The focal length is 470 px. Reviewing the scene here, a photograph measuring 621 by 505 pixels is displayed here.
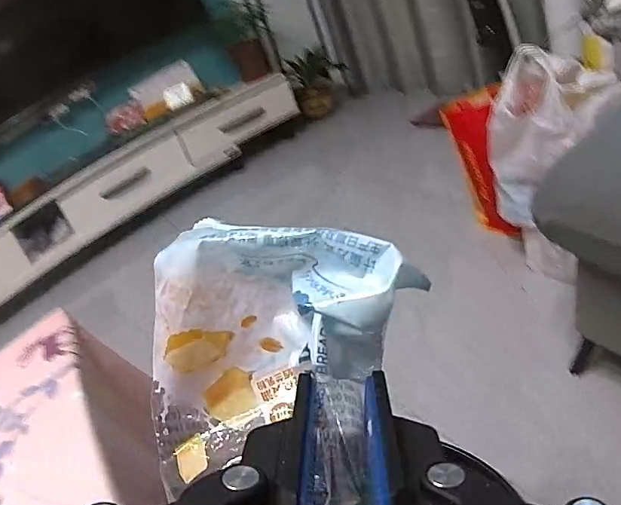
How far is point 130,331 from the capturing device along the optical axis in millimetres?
1314

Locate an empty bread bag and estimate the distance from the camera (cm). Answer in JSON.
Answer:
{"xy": [269, 339], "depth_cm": 12.7}

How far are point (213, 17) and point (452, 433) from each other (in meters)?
2.165

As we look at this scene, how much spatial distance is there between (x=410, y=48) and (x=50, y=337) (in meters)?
2.196

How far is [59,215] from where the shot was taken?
176.9cm

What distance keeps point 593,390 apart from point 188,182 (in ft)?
6.078

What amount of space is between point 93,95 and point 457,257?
1766 mm

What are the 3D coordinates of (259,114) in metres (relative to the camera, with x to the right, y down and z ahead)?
(-0.245, -0.651, 2.120)

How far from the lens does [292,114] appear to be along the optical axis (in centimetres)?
221.9

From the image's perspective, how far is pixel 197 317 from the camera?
0.129 metres

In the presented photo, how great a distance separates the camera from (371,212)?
4.667 feet

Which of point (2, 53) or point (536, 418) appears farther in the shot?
point (2, 53)

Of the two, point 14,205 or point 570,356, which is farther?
point 14,205

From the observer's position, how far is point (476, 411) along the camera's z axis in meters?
0.720

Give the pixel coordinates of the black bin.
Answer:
[472, 463]

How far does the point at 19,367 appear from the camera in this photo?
0.518m

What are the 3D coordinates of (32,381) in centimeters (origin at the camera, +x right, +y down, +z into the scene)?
(-34.4, 15.3, 48.1)

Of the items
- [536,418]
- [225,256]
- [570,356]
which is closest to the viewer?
[225,256]

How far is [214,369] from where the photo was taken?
0.129m
